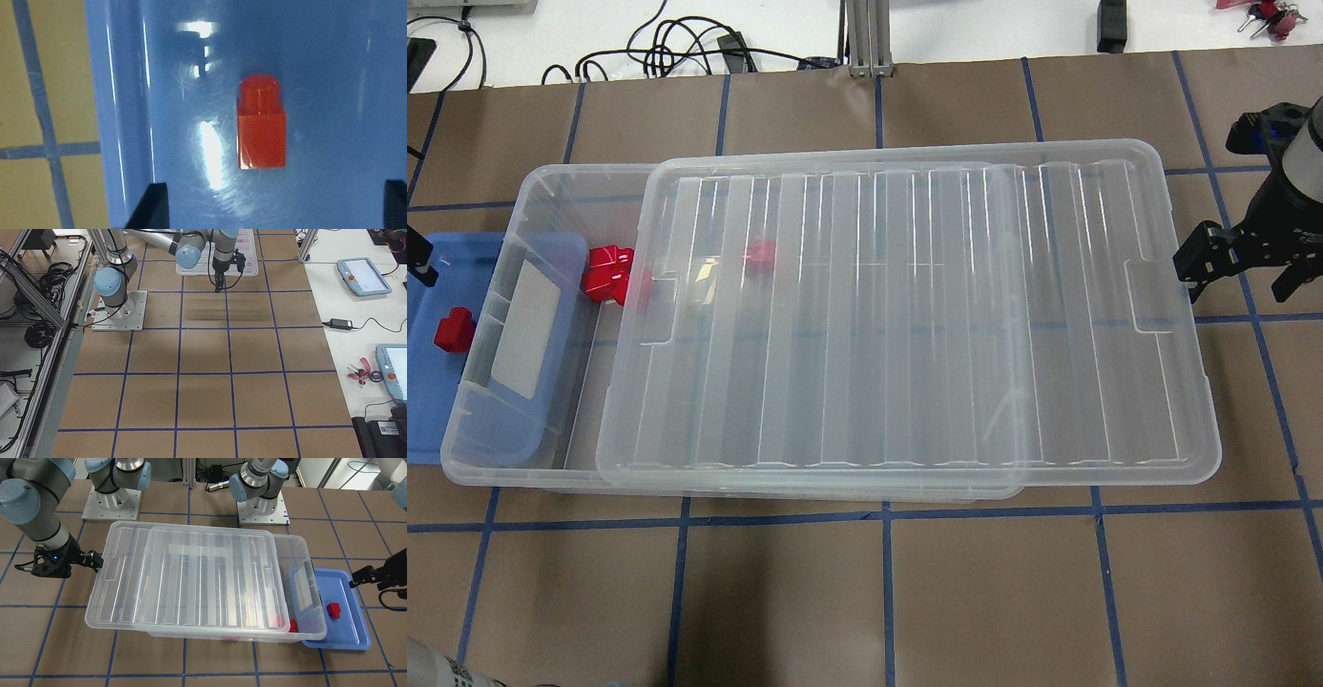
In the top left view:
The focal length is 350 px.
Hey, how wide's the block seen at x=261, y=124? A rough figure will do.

3 centimeters

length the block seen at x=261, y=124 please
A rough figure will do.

6 centimeters

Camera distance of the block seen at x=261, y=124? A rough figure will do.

23 centimeters

